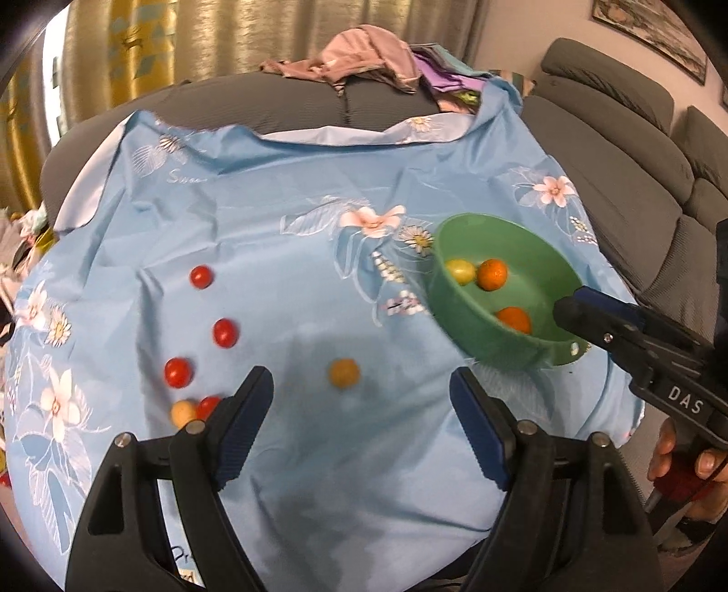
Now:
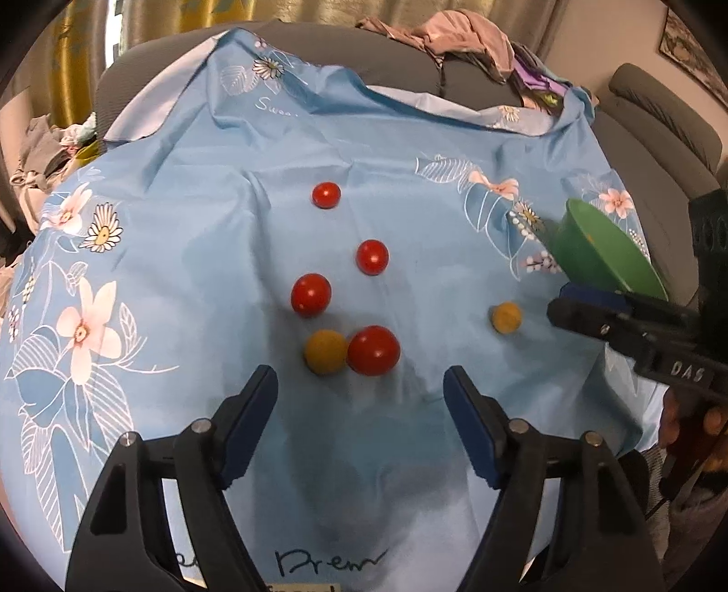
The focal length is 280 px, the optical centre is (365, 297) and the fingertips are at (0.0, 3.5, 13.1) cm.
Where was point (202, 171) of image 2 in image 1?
[113, 273]
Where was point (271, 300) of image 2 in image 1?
[148, 383]
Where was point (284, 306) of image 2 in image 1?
[161, 385]
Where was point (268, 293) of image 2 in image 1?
[146, 379]
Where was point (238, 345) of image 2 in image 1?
[134, 414]
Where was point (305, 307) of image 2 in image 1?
[171, 385]
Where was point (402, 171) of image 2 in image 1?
[268, 235]
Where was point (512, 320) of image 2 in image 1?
[342, 378]
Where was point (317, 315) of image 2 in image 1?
[181, 389]
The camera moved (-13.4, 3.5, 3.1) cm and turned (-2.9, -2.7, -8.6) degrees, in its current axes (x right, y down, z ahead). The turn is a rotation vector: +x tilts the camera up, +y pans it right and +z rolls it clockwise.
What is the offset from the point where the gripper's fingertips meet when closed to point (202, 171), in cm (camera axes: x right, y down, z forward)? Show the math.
Match in image 1: (113, 273)
Lens distortion: too large to triangulate
Depth by eye ≈ 22.1 cm
Right of the camera ≈ -16.0 cm
Down from the camera ≈ -12.4 cm
From the fingertips = (right, down, depth) - fingertips = (-16.0, -12.4, 22.1) - (0.0, 3.5, 13.1) = (-16.0, -15.9, 9.0) cm
Between the fingers? no
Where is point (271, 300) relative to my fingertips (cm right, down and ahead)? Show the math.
Match in image 1: (148, 383)
Lens distortion: too large to triangulate
Depth by eye ≈ 16.3 cm
Right of the camera ≈ -5.7 cm
Down from the camera ≈ 0.2 cm
From the fingertips = (right, down, depth) - fingertips = (-5.7, 0.2, 16.3) - (0.0, 3.5, 13.1) = (-5.7, -3.3, 3.2) cm
Between the fingers? no
